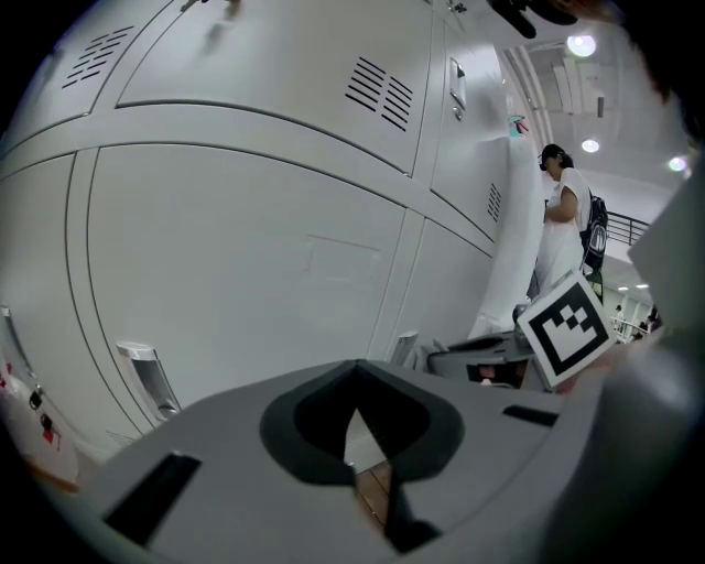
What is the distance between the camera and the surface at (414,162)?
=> 5.4 in
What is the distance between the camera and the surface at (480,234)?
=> 9.7 in
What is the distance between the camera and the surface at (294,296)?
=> 4.8 in
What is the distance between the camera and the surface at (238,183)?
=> 3.2 in
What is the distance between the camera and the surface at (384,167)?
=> 4.9 in
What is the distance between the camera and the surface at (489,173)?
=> 8.6 in
